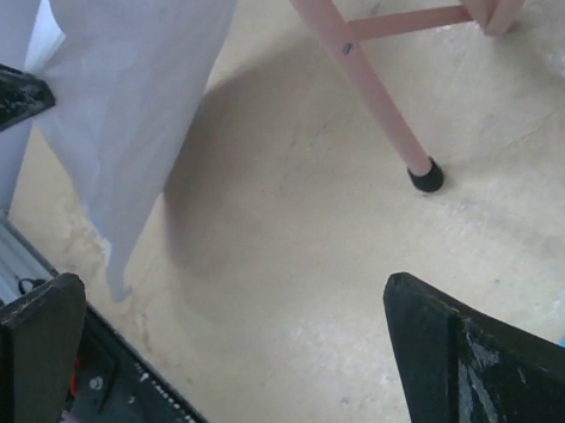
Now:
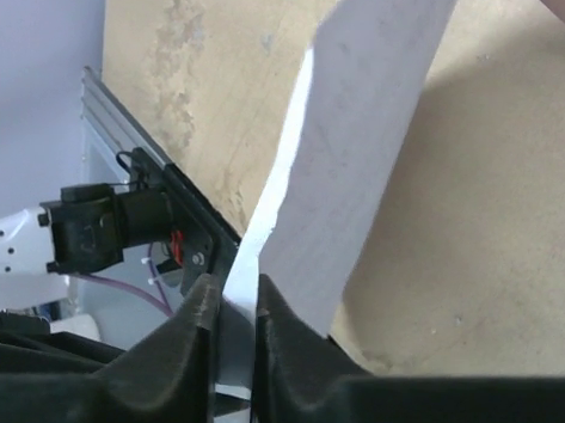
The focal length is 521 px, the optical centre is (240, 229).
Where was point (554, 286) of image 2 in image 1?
hidden
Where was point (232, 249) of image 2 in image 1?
[133, 370]
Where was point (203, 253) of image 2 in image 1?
[102, 377]
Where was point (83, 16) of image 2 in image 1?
out of view
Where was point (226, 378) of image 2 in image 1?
moved
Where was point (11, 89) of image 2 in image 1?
out of view
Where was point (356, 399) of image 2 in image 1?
on the gripper
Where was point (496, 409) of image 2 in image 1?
on the gripper
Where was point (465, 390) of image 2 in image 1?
on the gripper
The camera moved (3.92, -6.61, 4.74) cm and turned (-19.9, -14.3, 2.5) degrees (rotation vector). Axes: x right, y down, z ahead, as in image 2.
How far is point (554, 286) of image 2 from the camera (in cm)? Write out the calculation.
Match in image 1: hidden, so can't triangulate
Estimated depth ≈ 26.5 cm
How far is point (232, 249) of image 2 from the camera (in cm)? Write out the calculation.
Match in image 1: (133, 370)
Lens distortion: small
Corrected for the turn = (133, 370) rotated by (19.9, 14.3, -2.5) degrees = (269, 185)
Disparity in y = 185 - 249 = -64 px
Pixels from centre = 185 - 229 = -44 px
Depth = (focal length * move down - pixels from centre * move ahead) / disparity = (521 * (-6.61) - (-44) * 4.74) / (-64) = (-3443.81 - (-208.56)) / (-64) = -3235.25 / (-64) = 50.6 cm
